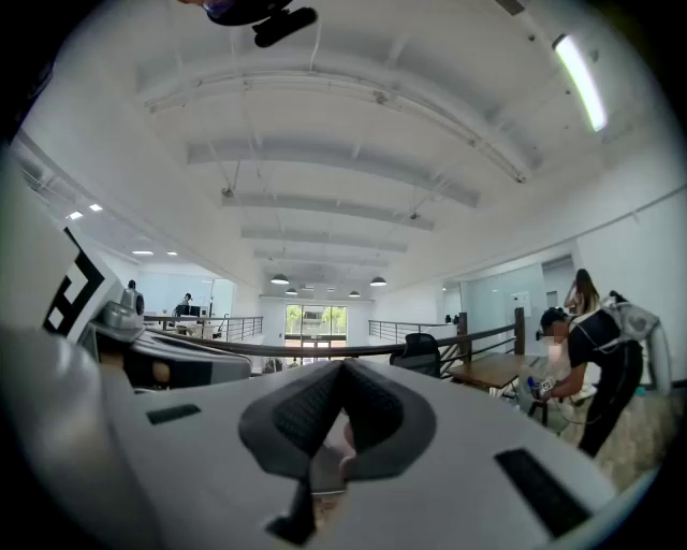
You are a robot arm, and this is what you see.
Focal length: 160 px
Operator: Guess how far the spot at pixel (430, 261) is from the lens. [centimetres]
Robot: 440.4 cm
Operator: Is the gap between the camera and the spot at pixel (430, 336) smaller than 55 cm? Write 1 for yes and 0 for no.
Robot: 0
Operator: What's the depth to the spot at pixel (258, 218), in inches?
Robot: 152.1 in
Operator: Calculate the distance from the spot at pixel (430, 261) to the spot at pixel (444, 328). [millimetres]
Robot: 1990 mm
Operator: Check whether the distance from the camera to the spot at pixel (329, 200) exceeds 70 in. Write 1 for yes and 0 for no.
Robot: 1
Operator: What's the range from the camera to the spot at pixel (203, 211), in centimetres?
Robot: 266.3 cm
